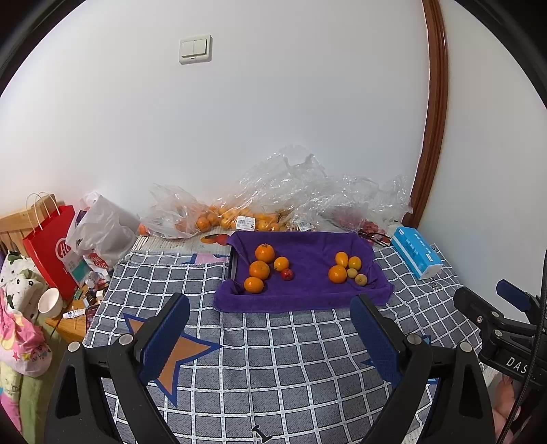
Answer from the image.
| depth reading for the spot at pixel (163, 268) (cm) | 43 |
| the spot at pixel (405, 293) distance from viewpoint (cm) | 40 |
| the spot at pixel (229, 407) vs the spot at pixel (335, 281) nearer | spot at pixel (229, 407) |
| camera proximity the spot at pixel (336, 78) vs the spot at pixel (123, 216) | spot at pixel (336, 78) |
